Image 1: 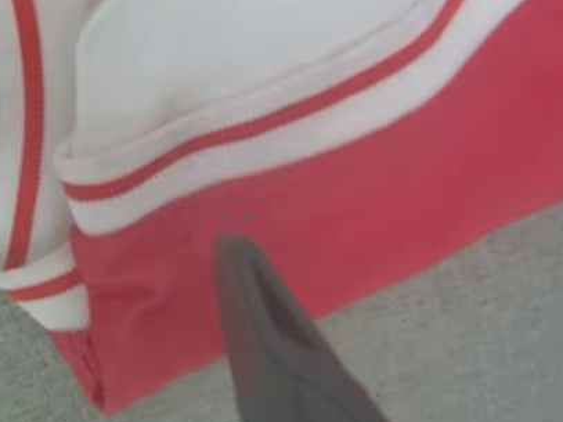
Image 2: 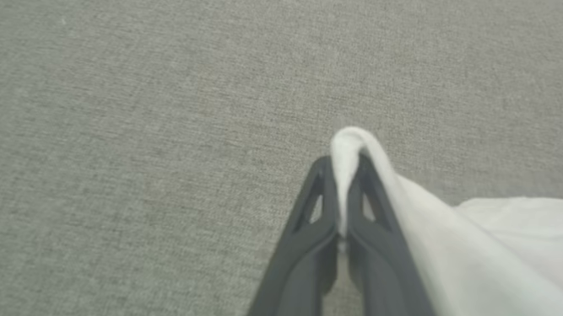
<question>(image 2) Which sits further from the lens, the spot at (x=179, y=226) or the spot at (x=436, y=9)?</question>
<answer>the spot at (x=436, y=9)</answer>
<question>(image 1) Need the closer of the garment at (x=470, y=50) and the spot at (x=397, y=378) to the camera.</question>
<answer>the garment at (x=470, y=50)</answer>
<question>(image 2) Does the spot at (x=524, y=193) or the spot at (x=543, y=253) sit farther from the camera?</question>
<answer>the spot at (x=524, y=193)</answer>
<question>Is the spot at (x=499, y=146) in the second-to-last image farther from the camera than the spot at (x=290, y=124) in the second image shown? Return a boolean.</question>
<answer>false</answer>
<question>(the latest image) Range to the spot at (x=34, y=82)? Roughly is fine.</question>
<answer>21 cm</answer>
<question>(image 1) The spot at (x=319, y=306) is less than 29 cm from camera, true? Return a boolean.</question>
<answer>true</answer>
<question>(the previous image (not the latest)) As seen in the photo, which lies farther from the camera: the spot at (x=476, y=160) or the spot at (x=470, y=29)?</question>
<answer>the spot at (x=476, y=160)</answer>
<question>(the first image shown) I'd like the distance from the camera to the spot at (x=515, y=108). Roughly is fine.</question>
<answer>15 cm</answer>
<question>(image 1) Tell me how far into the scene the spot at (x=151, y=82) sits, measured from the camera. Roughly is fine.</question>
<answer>11 cm</answer>
